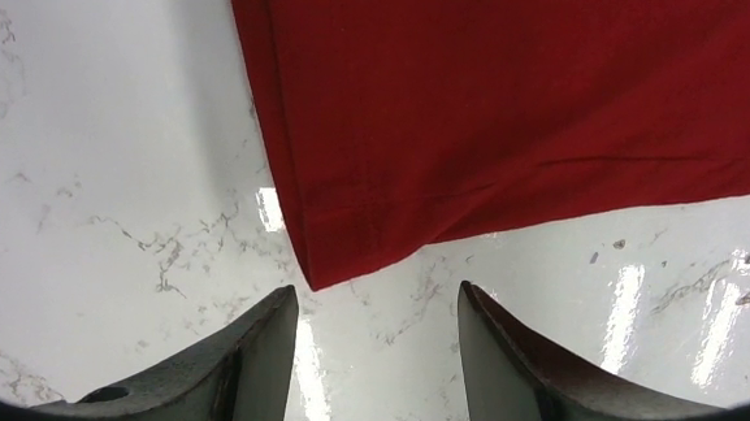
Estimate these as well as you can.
To drag the marble at (120, 221) away from the centre of the photo, which way should it be pulled, right or left? left
Is the gripper's horizontal pixel coordinate larger or smaller than the marble at (120, 221)'s, when x is measured from the left edge of the camera image? larger
